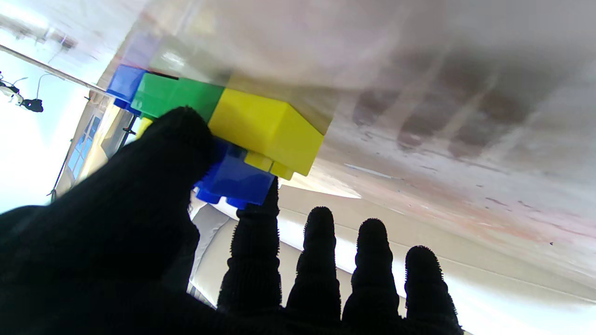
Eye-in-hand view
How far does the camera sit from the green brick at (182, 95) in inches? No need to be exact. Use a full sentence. Seen from the camera, the green brick at (182, 95) lies at a depth of 4 inches.
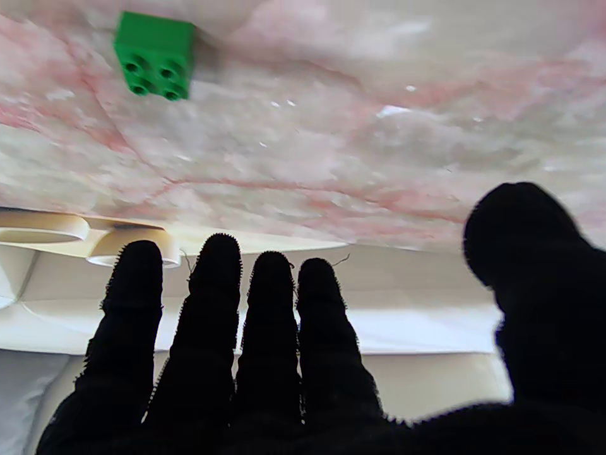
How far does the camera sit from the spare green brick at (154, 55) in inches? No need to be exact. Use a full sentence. Seen from the camera, the spare green brick at (154, 55) lies at a depth of 6 inches.
